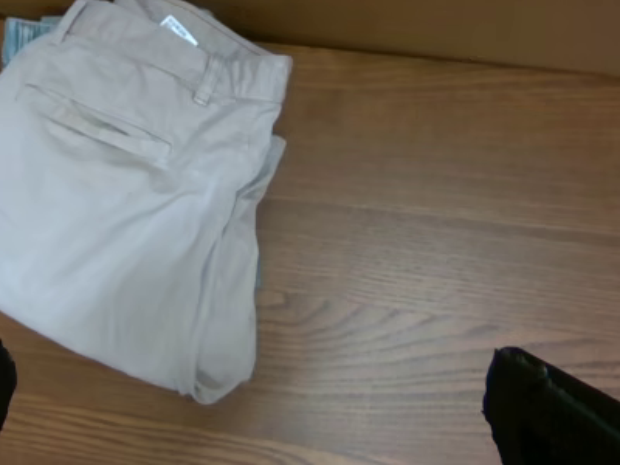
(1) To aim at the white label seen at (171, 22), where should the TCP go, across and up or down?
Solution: Correction is 7.0 cm left and 0.7 cm up.
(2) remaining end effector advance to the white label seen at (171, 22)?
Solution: Still 39.2 cm.
